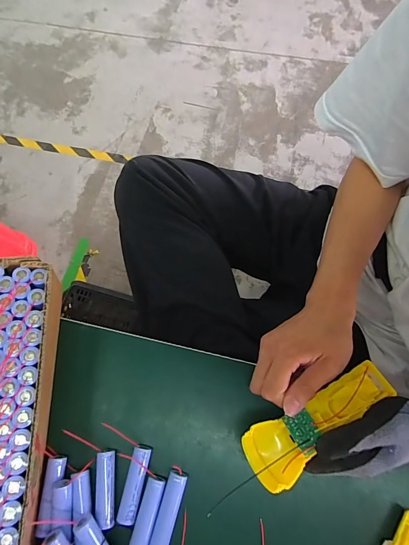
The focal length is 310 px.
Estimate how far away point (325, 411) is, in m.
0.28
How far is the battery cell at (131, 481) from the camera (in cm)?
31.7
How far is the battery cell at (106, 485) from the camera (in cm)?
31.5
